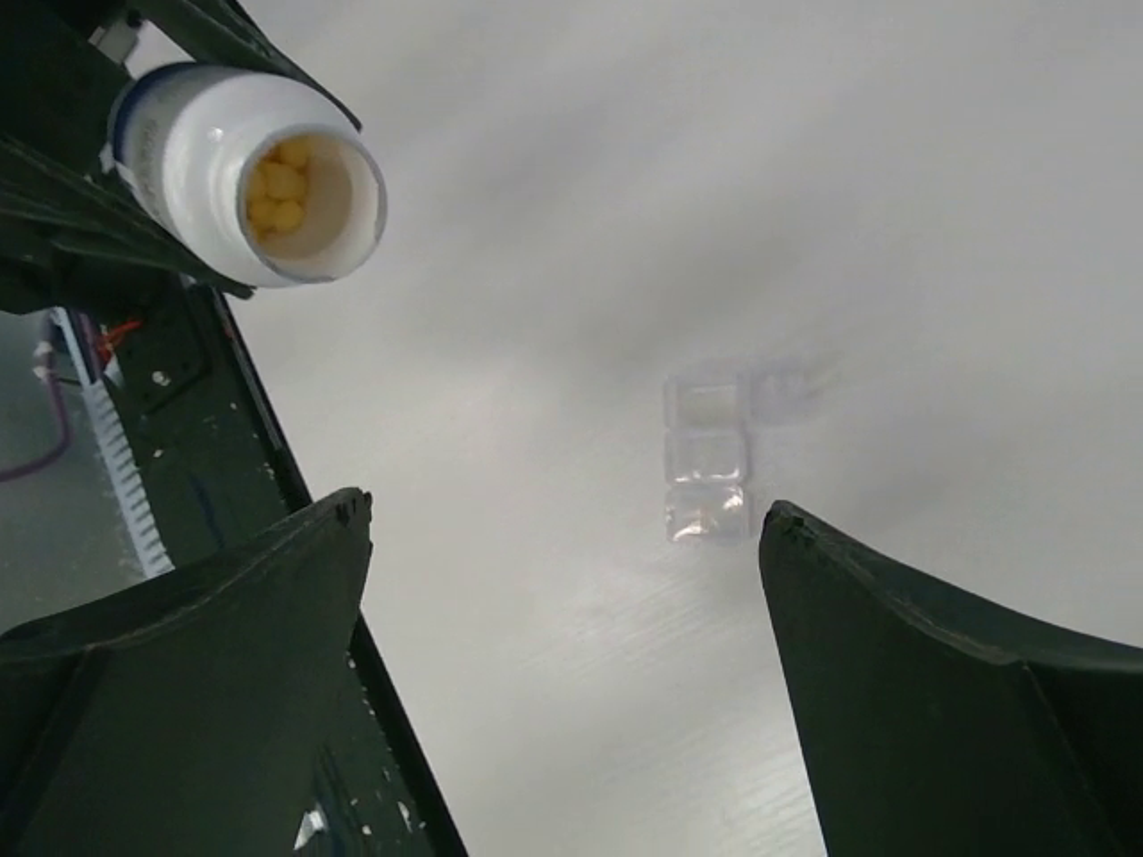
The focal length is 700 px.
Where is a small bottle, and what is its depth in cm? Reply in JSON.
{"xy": [247, 165], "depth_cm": 15.1}
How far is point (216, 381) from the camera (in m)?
0.482
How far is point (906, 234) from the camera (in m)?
0.348
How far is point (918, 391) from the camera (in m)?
0.337
